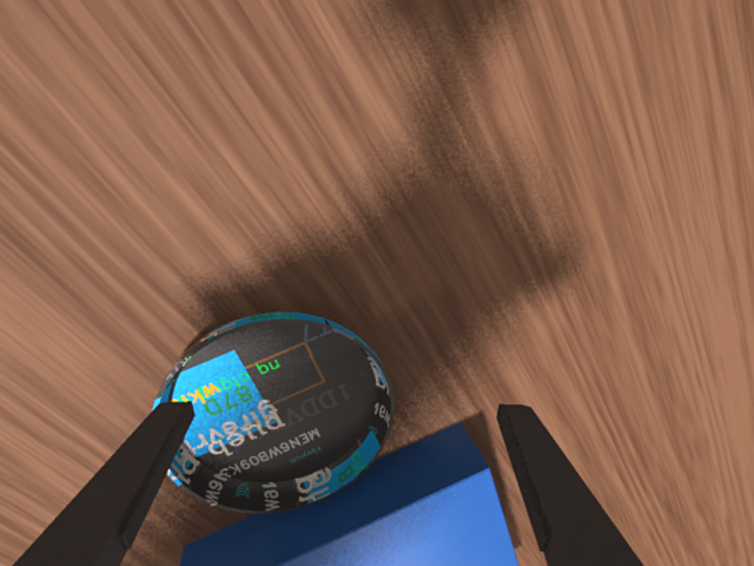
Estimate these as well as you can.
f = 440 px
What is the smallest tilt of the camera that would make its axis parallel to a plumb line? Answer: 26 degrees
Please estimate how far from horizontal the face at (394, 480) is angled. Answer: 90 degrees
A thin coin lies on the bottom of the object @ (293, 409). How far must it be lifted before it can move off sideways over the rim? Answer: 1.0 centimeters
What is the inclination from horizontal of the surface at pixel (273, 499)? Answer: 79 degrees
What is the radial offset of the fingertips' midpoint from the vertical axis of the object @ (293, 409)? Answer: 3.1 centimeters
